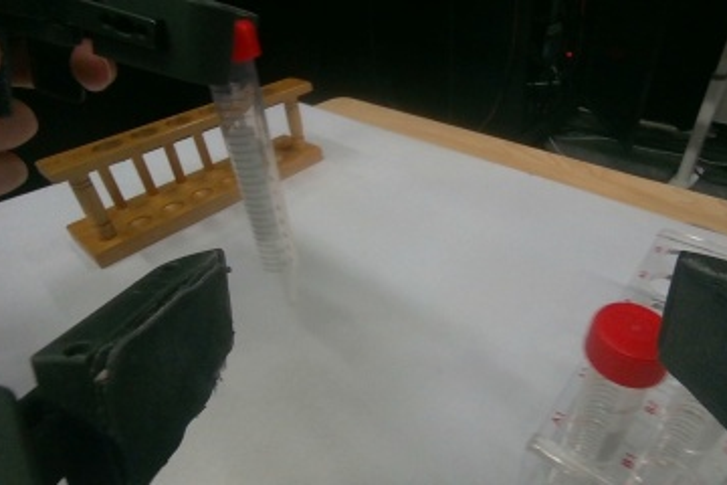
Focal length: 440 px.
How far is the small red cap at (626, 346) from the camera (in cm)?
11.6
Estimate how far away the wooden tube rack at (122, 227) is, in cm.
35.4
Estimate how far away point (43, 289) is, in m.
0.335
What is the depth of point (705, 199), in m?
0.422
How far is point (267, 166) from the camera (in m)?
0.165
